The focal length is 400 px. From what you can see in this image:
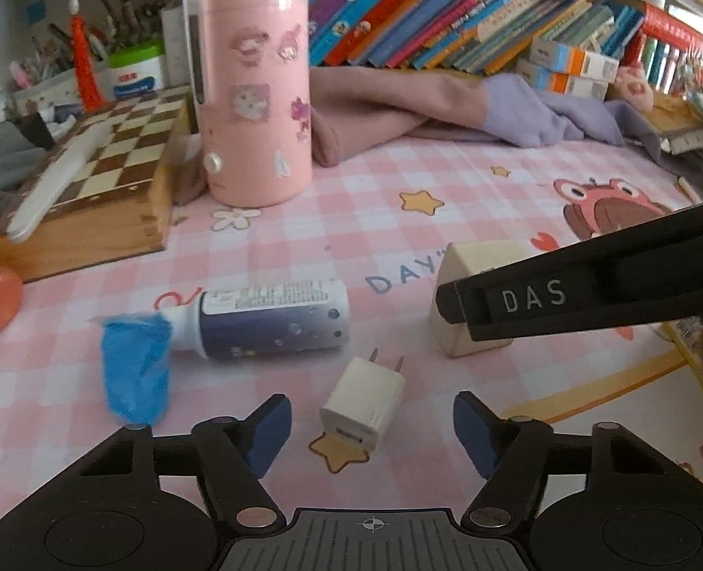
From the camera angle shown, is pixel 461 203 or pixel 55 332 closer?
pixel 55 332

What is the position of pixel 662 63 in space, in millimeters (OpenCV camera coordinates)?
(610, -461, 522)

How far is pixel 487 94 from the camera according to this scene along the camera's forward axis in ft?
1.197

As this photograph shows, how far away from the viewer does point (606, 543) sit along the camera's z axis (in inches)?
1.72

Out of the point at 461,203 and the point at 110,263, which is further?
the point at 461,203

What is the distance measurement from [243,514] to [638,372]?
228mm

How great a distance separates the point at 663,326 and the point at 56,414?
0.379 meters

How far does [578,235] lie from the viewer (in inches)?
11.08

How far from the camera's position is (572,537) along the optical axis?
0.154 ft

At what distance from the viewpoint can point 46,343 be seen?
19.3cm

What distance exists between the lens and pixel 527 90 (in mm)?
379

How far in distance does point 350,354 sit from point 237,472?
0.126 m

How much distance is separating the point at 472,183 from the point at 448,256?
6.85 inches

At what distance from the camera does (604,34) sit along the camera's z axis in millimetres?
443

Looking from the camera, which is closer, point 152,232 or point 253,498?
point 253,498

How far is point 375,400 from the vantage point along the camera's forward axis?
0.500 feet

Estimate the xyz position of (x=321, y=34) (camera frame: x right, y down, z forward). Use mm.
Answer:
(-41, -310, 423)

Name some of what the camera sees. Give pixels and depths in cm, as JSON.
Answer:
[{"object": "small white charger", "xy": [363, 403], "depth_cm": 15.0}]
